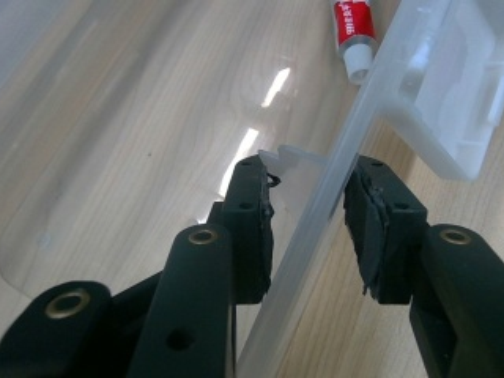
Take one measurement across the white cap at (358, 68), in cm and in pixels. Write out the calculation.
Real size: about 2.0 cm
Edges: (358, 44), (358, 84)
Apparent size = 84 - 44 = 40 px
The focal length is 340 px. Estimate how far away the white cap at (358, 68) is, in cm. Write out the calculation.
Distance from the camera = focal length * real size / apparent size = 340 * 2.0 / 40 = 17.0 cm
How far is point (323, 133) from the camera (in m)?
0.186
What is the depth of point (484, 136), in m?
0.118
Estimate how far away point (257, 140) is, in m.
0.191
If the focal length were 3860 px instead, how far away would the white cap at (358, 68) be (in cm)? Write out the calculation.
Distance from the camera = focal length * real size / apparent size = 3860 * 2.0 / 40 = 193.0 cm
